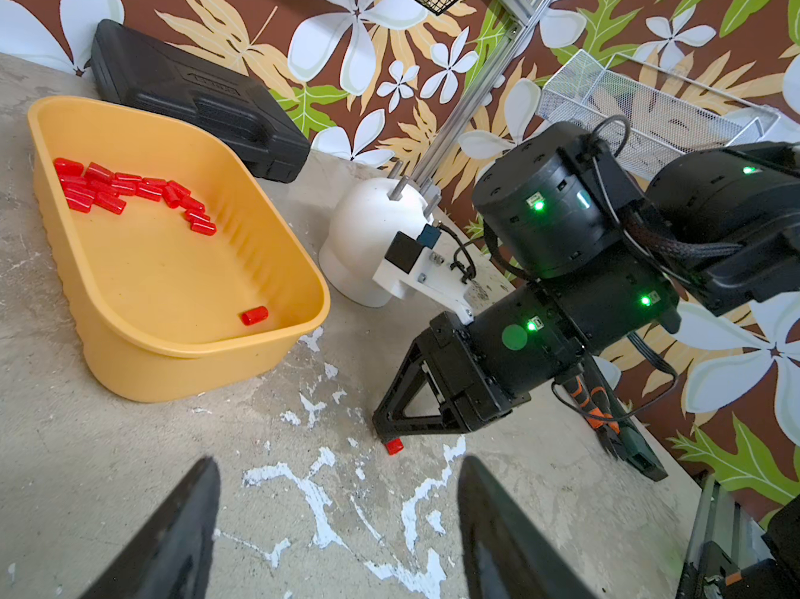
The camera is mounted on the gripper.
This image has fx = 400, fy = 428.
### Am I, at my fingertips, closer than 18 cm to the black case @ x=147, y=74? (yes/no)
no

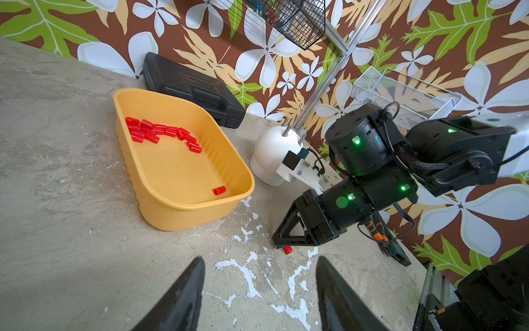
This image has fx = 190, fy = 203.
### Am I, at my fingertips, closer than 10 cm to the yellow tub @ x=175, y=176? (yes/no)
no

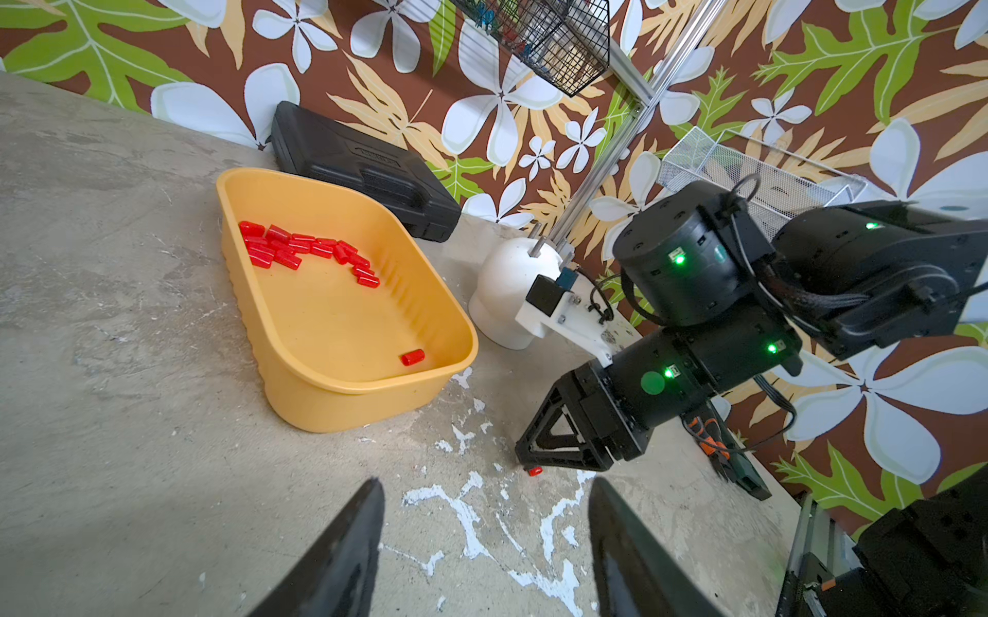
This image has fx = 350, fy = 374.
### Am I, at my fingertips, closer than 30 cm to the black case @ x=320, y=148? (yes/no)
no

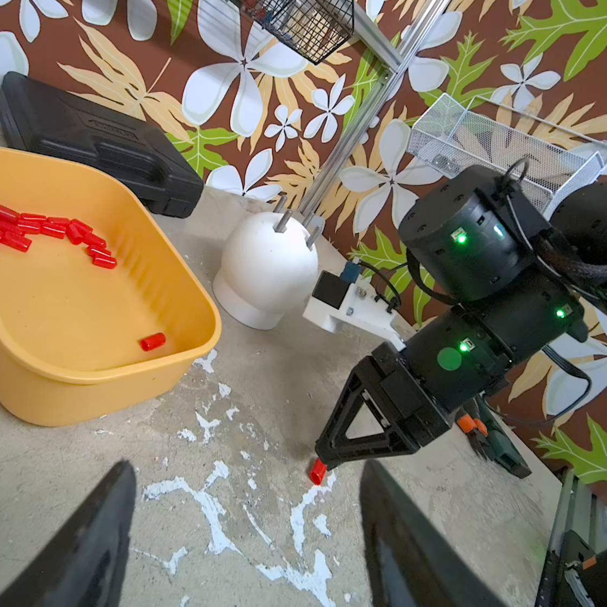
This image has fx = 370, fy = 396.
### Am I, at my fingertips, closer than 83 cm to the black case @ x=54, y=124? (yes/no)
yes

